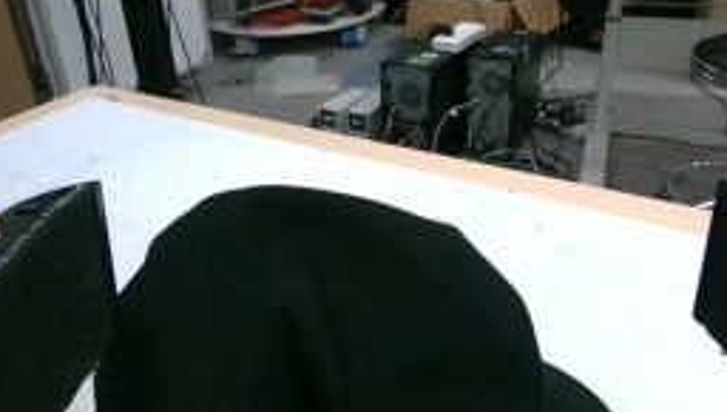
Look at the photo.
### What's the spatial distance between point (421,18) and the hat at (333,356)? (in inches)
I get 108 inches.

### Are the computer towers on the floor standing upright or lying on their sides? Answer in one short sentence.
They are standing upright.

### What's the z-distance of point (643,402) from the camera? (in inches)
That's 14 inches.

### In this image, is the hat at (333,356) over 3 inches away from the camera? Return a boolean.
true

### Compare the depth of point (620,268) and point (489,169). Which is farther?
Farther: point (489,169)

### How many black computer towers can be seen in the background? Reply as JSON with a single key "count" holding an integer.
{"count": 2}

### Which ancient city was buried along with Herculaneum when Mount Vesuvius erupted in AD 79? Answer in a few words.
Pompeii

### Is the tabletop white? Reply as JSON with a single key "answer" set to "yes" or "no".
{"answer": "yes"}

